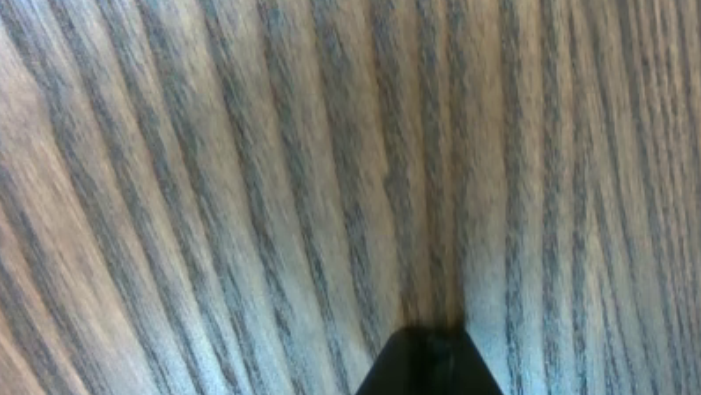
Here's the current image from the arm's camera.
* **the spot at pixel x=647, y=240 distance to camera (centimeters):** 8
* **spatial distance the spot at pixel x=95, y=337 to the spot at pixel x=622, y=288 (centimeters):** 9
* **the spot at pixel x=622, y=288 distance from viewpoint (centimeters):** 9
